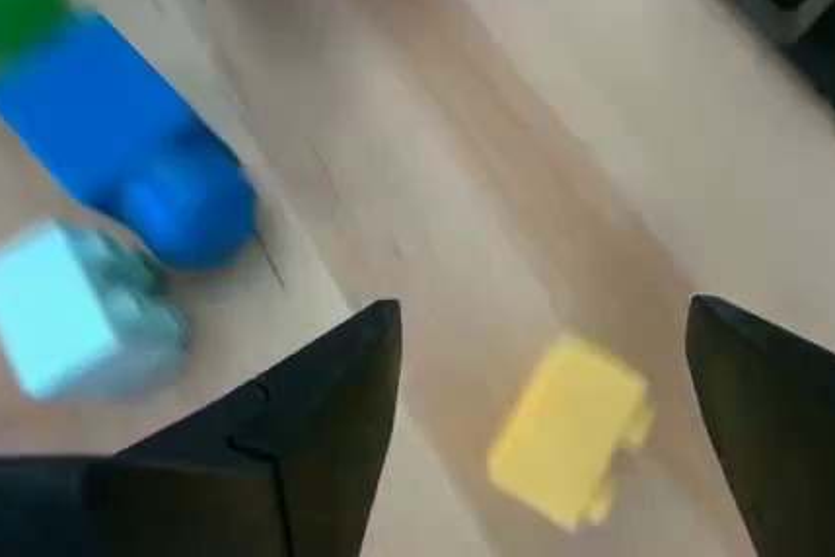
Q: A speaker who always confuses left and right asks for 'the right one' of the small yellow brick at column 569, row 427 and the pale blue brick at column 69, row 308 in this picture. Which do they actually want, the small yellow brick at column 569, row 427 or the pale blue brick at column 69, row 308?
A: the pale blue brick
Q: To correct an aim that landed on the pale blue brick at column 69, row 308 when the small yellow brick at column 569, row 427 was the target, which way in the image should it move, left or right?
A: right
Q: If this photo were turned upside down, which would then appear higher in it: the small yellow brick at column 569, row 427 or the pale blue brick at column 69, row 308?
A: the small yellow brick
